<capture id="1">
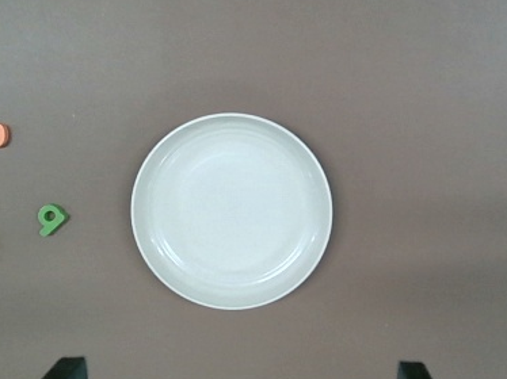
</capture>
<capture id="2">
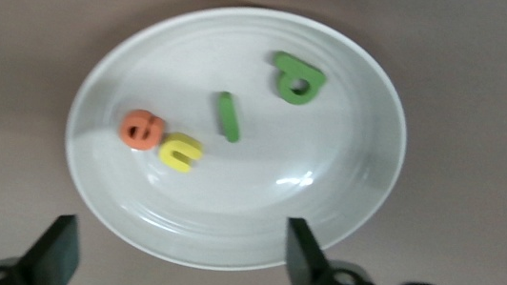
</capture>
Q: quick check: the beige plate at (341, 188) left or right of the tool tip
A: right
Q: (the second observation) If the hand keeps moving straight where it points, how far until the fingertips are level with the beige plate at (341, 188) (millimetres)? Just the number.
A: 82
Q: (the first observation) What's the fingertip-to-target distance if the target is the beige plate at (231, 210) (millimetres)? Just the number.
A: 378
